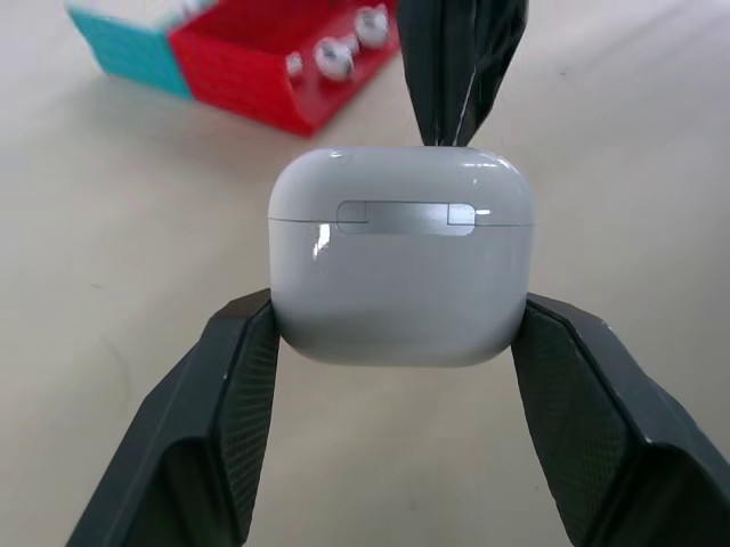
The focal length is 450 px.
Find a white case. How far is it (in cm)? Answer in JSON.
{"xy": [399, 245], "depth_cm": 8.2}
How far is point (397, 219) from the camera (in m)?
0.08
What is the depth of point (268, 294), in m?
0.10
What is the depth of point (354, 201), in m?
0.08
